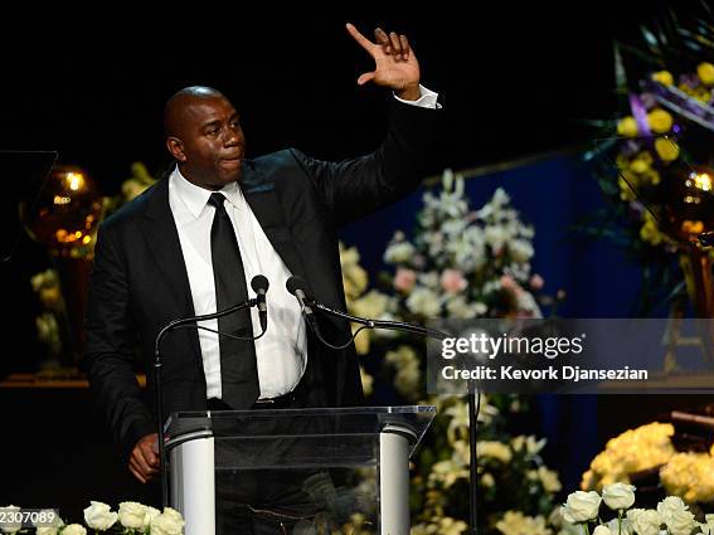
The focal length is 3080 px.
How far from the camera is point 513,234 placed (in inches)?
403

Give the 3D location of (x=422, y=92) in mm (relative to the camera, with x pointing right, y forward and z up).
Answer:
(152, 7156, 407)

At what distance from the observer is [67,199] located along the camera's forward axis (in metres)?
9.51

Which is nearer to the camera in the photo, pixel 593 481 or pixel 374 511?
pixel 374 511

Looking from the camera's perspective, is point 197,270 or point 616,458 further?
point 616,458

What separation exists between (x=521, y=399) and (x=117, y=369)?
132 inches

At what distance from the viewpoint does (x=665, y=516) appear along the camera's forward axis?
16.3 ft

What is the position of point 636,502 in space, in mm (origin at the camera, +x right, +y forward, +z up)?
(821, 9031, -691)

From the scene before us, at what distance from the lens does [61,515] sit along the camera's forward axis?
942 cm

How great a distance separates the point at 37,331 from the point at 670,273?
2.12 m

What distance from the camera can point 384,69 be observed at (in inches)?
277

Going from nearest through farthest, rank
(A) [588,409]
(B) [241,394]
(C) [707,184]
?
1. (B) [241,394]
2. (C) [707,184]
3. (A) [588,409]

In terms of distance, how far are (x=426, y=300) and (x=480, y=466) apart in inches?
22.5

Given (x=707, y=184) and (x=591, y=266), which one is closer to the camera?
(x=707, y=184)

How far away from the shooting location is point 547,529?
986 centimetres

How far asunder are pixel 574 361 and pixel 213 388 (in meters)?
2.63

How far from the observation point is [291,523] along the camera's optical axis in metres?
5.20

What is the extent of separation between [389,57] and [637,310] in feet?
10.4

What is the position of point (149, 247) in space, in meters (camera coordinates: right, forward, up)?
(-0.49, 7.21, 0.05)

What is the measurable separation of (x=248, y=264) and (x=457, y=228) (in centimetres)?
319

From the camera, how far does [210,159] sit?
7.21 meters

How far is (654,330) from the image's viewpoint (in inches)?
369

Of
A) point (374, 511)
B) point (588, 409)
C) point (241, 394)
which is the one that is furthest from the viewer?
point (588, 409)
